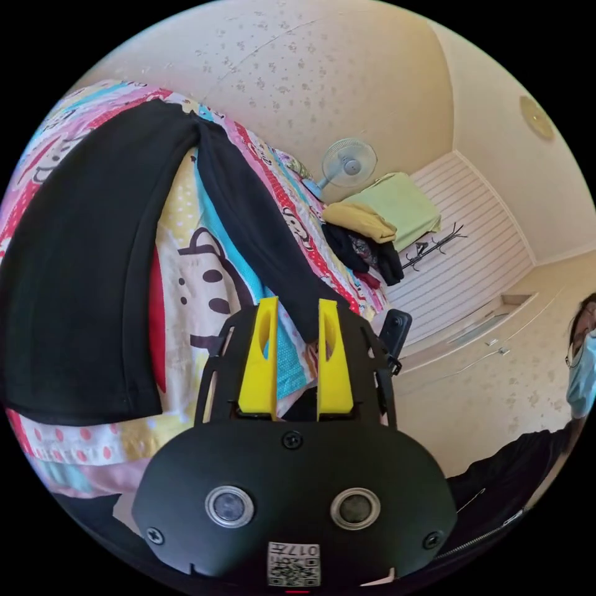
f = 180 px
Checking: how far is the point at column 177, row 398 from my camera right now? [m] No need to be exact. 0.13
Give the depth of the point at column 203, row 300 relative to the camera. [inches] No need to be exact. 8
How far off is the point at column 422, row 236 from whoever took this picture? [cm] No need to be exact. 208
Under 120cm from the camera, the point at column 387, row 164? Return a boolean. False
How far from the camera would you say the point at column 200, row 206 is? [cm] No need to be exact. 29
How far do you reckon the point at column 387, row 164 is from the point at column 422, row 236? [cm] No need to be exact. 118
